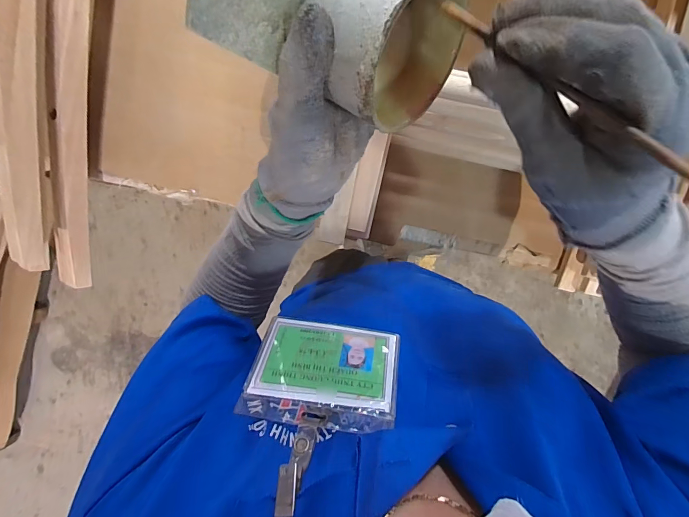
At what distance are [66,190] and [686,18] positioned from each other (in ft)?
3.158

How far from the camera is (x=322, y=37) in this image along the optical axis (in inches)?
6.79

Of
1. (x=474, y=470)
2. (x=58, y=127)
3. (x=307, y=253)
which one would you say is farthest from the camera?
(x=307, y=253)

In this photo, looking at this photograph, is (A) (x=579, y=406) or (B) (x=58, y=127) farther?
(B) (x=58, y=127)

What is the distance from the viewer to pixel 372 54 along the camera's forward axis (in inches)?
6.72

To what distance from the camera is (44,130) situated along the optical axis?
0.575m

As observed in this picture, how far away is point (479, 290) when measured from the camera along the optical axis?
138.8 centimetres

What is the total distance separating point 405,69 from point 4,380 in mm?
1858

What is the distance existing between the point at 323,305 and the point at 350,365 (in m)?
0.073

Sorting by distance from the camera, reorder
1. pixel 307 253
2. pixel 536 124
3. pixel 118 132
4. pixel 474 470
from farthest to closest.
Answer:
pixel 307 253 → pixel 118 132 → pixel 474 470 → pixel 536 124

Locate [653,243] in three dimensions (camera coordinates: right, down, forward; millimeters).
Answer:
(171, -8, 206)

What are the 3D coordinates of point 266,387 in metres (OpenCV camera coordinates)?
(-0.052, 0.086, 0.246)

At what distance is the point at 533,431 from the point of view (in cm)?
23.5

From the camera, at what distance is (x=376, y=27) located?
167 millimetres

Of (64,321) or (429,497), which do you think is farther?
(64,321)

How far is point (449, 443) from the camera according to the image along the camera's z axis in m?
0.220

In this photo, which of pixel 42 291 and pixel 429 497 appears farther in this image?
pixel 42 291

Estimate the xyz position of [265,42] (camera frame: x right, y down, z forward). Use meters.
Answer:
(-0.038, -0.105, 0.181)

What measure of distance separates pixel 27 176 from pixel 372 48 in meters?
0.599

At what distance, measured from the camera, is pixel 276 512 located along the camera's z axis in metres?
0.182

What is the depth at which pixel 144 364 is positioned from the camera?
0.939 ft

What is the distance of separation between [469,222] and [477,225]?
1.4cm

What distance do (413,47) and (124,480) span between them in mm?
301
